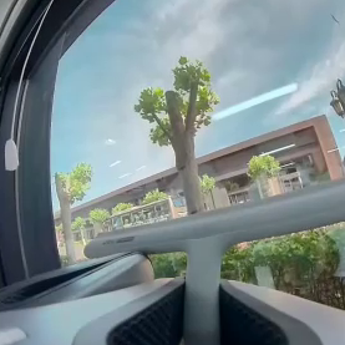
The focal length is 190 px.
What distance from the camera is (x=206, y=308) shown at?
0.086 metres

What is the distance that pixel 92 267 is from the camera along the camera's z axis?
10.6 centimetres

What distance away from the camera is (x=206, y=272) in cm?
9.4

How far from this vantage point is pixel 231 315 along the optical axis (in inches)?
2.89

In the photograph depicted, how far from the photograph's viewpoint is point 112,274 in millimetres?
97

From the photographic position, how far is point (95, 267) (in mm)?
106

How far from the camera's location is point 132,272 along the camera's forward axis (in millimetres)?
106

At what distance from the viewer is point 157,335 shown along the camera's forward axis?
6.8 cm
